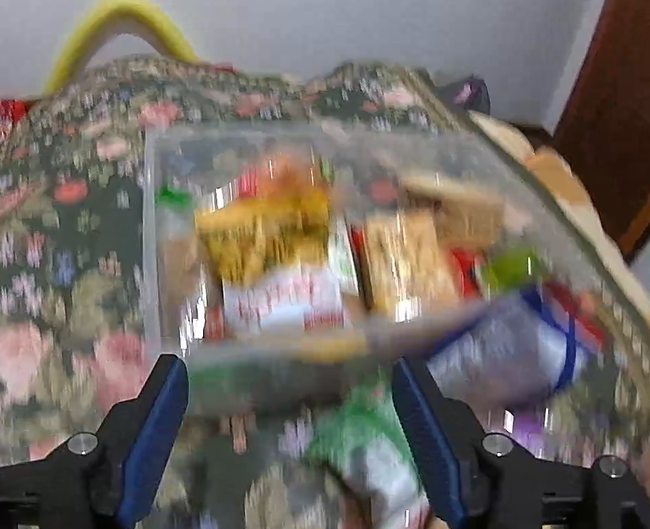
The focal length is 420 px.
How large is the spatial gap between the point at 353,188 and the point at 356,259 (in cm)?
11.5

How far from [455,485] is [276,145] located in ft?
0.759

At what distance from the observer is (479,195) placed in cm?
26.5

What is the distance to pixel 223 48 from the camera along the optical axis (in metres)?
1.247

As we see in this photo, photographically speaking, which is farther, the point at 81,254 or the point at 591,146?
the point at 591,146

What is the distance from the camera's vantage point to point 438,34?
4.842 feet

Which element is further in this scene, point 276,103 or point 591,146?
point 591,146

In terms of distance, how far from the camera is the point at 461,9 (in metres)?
1.410

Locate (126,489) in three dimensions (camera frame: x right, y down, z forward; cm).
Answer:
(-3.6, 4.2, 6.3)

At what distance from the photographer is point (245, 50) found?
4.202 feet

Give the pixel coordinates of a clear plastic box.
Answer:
[155, 224]

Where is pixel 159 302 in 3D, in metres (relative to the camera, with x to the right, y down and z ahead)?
(-0.063, 0.015, 0.150)

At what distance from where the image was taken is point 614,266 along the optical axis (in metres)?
0.352

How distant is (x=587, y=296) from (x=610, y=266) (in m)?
0.072

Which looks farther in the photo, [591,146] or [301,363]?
[591,146]

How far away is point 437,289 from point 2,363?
0.804 feet

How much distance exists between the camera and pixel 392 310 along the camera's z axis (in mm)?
211

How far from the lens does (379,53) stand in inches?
57.72
